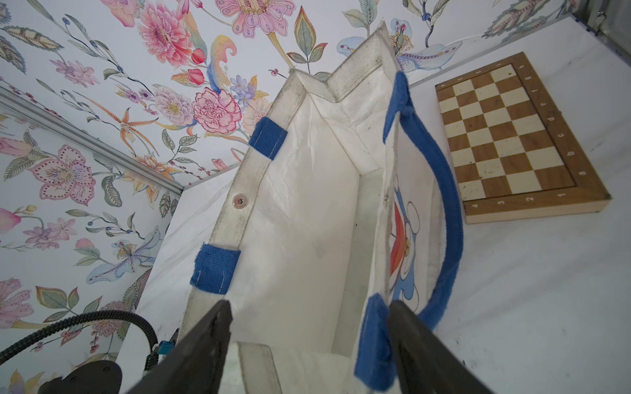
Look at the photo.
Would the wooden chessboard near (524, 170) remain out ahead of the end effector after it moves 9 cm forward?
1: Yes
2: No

1

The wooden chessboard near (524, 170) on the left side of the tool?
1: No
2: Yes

1

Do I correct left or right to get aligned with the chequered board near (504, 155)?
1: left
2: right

2

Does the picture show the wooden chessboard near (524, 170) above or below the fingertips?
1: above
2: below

1

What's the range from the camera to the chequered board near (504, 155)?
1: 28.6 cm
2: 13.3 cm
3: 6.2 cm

1

